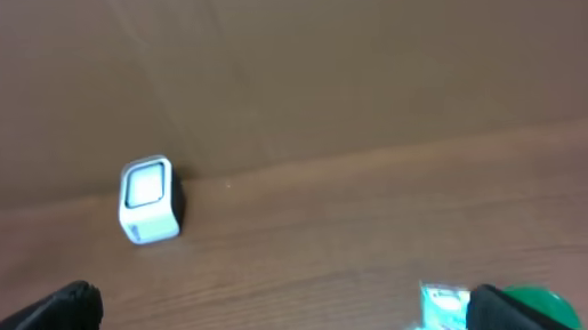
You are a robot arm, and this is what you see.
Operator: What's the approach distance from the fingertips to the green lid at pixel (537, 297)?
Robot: about 17.0 cm
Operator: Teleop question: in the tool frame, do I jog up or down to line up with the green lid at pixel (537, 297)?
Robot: down
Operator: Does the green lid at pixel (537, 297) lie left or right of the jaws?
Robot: right
